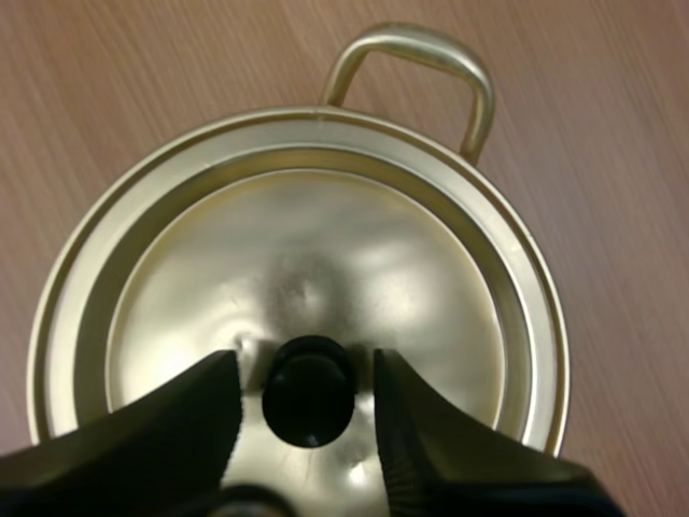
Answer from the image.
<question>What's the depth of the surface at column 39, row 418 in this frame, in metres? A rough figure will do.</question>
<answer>About 0.13 m.</answer>
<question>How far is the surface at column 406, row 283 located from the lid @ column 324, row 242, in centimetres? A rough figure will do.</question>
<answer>I'd say 3 cm.</answer>
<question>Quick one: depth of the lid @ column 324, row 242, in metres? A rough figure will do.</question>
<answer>0.14 m or so.</answer>
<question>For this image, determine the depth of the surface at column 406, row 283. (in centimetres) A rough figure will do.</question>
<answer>Roughly 14 cm.</answer>
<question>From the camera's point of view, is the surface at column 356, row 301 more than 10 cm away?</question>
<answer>yes</answer>
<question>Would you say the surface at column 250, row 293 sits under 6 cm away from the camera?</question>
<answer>no</answer>
